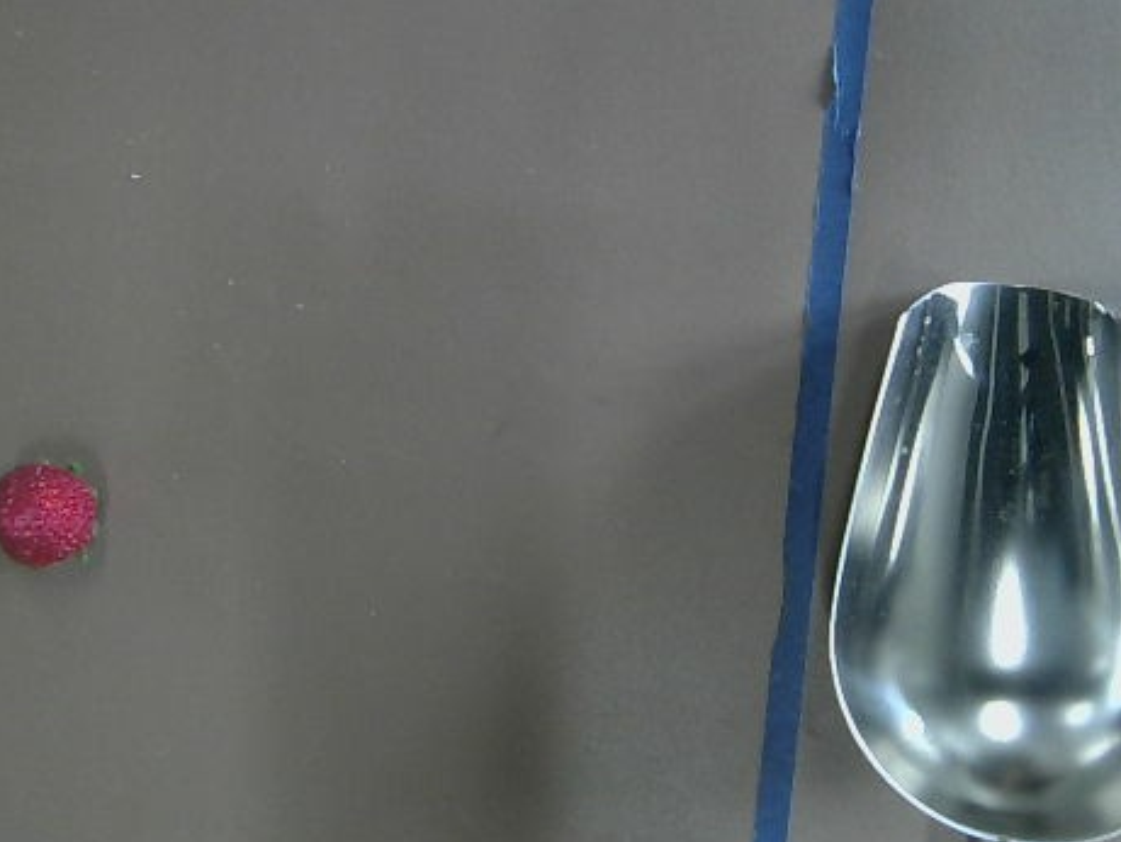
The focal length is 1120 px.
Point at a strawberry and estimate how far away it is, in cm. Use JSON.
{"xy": [40, 504], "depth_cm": 33.4}
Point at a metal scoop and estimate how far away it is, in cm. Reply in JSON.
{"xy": [1027, 648], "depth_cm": 30.0}
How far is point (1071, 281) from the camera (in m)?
0.320
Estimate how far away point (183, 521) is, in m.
0.354
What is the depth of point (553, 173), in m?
0.336
